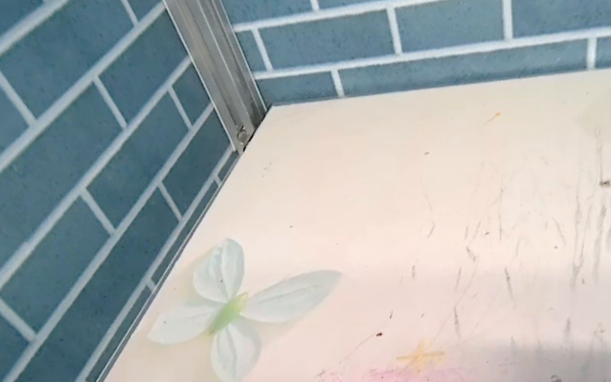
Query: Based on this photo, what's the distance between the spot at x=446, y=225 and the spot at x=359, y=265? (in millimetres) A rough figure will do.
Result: 57 millimetres.
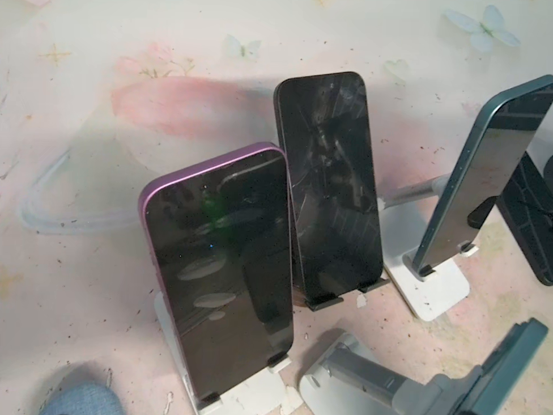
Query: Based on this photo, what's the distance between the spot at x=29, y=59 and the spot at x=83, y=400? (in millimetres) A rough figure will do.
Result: 309 millimetres.
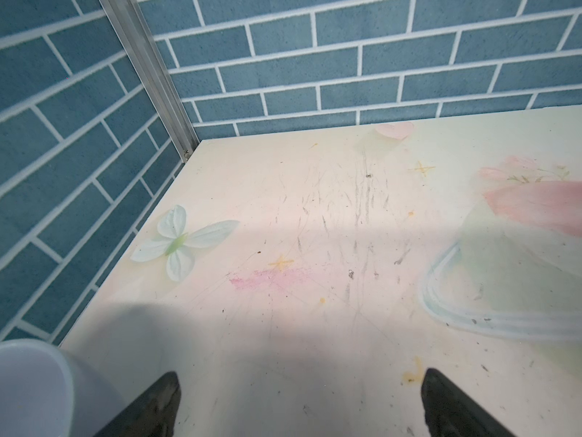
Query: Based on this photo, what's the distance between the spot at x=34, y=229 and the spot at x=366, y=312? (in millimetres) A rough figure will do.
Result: 330 millimetres.
